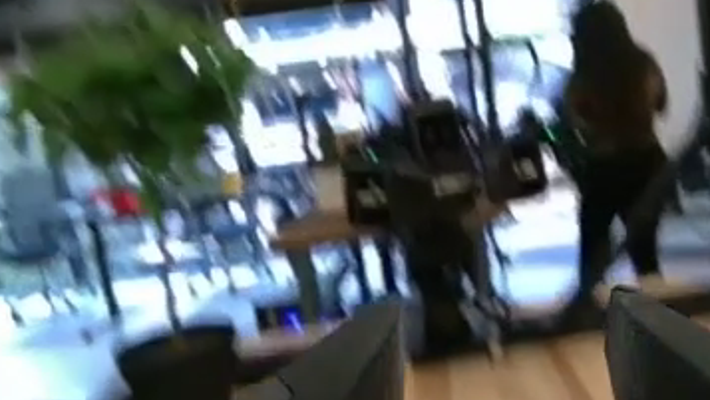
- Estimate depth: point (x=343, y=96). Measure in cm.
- It's 450.6 cm away.
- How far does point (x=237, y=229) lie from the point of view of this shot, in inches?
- Roughly 160.3 in from the viewpoint.
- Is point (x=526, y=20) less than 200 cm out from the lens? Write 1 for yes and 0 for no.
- 0
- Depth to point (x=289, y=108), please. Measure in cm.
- Point (x=289, y=108) sits about 457.0 cm away.
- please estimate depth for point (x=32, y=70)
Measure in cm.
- Looks like 61.7 cm.
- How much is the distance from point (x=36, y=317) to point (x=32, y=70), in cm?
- ~451.5 cm
